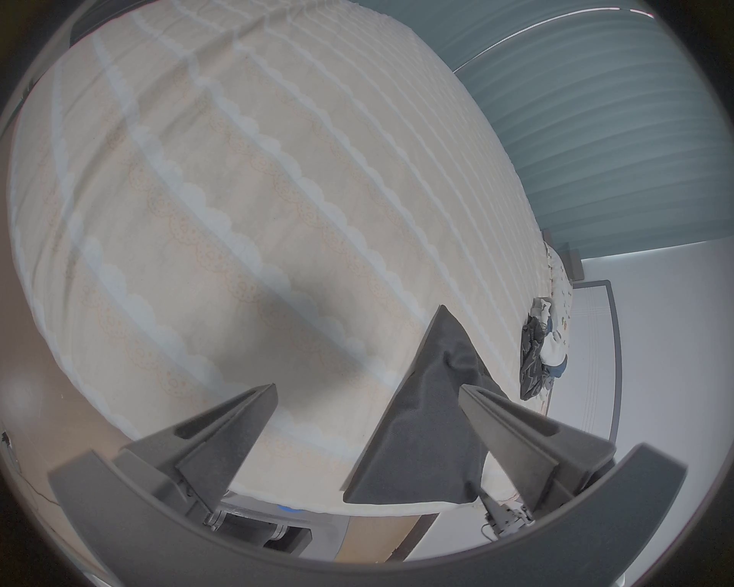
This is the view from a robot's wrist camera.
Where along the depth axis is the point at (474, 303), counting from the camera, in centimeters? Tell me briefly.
The point at (474, 303) lies at roughly 29.6 centimeters from the camera.

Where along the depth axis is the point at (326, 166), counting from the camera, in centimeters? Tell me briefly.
The point at (326, 166) lies at roughly 16.2 centimeters from the camera.

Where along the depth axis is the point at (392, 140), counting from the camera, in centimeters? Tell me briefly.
The point at (392, 140) lies at roughly 22.0 centimeters from the camera.

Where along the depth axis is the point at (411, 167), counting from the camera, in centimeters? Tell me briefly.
The point at (411, 167) lies at roughly 23.5 centimeters from the camera.

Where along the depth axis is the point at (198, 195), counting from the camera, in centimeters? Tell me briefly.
The point at (198, 195) lies at roughly 10.1 centimeters from the camera.

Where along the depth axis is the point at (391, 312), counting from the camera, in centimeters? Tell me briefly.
The point at (391, 312) lies at roughly 19.1 centimeters from the camera.

